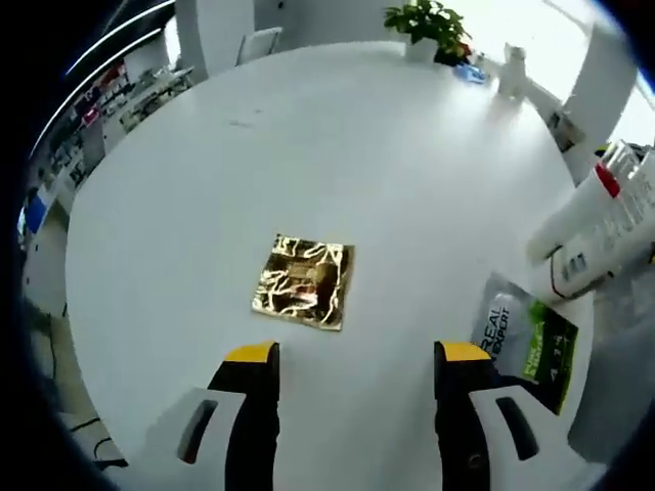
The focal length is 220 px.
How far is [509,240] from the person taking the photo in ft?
0.582

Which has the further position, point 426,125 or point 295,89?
point 295,89

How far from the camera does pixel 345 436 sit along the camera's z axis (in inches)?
3.94

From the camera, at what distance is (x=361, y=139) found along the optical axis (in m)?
0.236

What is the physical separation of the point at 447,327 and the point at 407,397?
2.23 inches

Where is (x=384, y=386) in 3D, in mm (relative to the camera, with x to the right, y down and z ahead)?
(23, 86, 118)

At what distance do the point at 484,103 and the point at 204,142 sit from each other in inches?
25.94

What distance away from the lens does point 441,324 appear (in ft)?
0.455

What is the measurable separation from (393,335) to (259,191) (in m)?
0.170

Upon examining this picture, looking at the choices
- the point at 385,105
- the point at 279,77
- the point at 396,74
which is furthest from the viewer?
the point at 396,74

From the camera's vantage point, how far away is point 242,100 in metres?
0.309

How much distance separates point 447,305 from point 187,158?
1.164ft

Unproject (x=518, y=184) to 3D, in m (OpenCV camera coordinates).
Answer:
(0.239, -0.095, 0.226)

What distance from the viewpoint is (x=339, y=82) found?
13.83 inches

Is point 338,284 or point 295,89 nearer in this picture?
point 338,284

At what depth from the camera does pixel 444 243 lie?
17.1cm

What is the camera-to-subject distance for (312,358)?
12.5 centimetres
